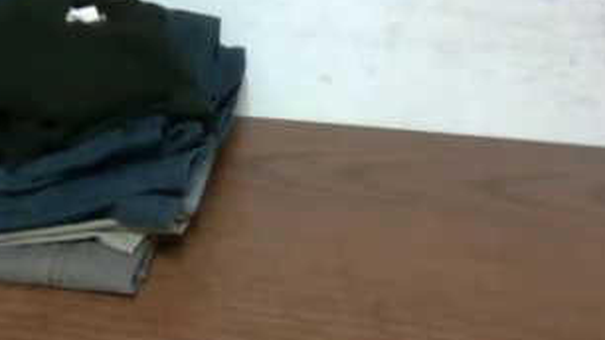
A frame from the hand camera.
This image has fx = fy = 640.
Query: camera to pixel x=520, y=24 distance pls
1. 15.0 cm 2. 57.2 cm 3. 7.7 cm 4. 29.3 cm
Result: 2. 57.2 cm
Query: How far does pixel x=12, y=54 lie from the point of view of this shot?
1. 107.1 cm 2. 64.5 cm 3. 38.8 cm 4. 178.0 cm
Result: 3. 38.8 cm
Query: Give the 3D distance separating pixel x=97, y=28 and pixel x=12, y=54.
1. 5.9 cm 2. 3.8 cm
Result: 1. 5.9 cm
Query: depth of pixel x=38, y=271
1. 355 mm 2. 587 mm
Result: 1. 355 mm
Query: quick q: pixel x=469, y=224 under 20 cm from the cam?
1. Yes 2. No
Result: 2. No
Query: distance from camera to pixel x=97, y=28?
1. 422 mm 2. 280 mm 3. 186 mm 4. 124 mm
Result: 1. 422 mm
